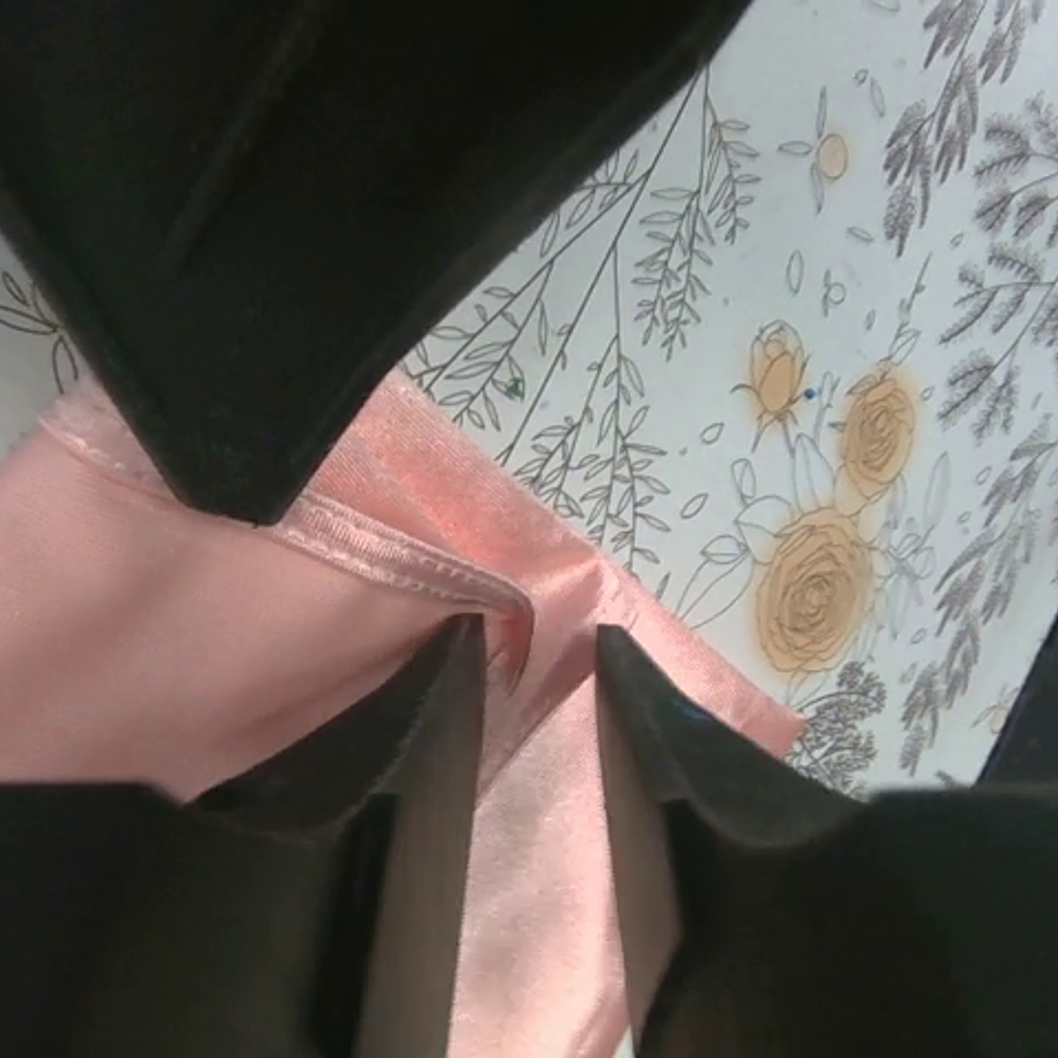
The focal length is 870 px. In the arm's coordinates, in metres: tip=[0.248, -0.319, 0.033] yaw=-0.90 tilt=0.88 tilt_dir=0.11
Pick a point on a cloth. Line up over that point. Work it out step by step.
Cloth: pixel (100, 629)
Where the gripper would land: (536, 641)
Error right in the picture ≈ -0.067 m
Error up in the picture ≈ 0.014 m
Picture right, in the arm's axes = (cos(yaw), sin(yaw)) = (cos(-0.90), sin(-0.90)) = (0.622, -0.783)
Picture up, in the arm's axes = (-sin(yaw), cos(yaw)) = (0.783, 0.622)
Move = error right × picture right + error up × picture up = -0.067 × (0.622, -0.783) + 0.014 × (0.783, 0.622) = (-0.031, 0.061) m
New position = tip + move = (0.248, -0.319) + (-0.031, 0.061) = (0.217, -0.258) m
Length of the move = √((-0.031)² + 0.061²) = 0.068 m
Lined up before moving (within 0.02 m)? 0.068 ≥ 0.02, so no
